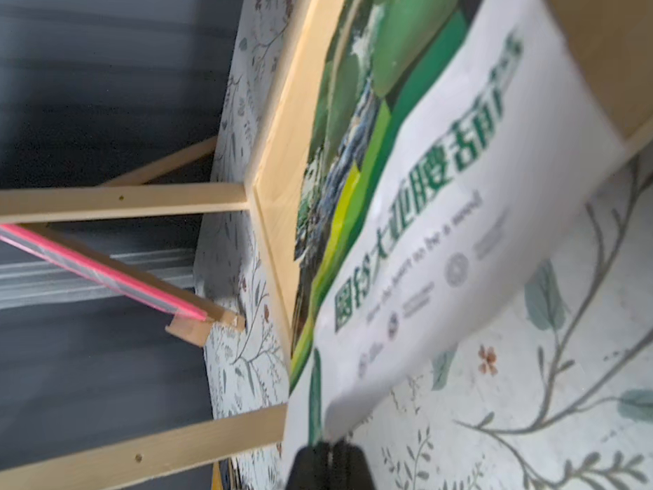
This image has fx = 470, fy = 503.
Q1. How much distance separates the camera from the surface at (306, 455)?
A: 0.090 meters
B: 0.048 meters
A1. A: 0.090 meters

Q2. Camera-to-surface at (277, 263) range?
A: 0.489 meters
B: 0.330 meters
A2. B: 0.330 meters

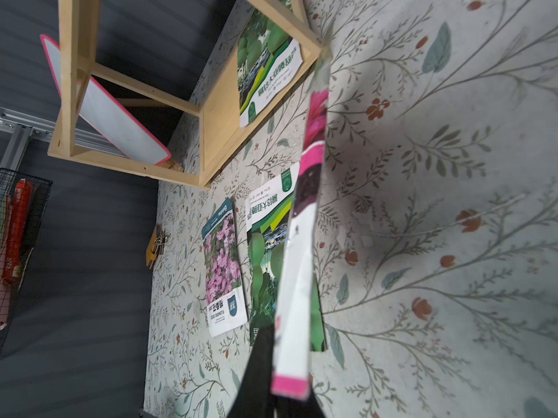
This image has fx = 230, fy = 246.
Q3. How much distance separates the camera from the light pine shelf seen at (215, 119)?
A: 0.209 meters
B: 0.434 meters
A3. B: 0.434 meters

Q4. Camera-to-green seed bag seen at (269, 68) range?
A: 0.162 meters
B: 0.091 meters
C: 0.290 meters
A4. C: 0.290 meters

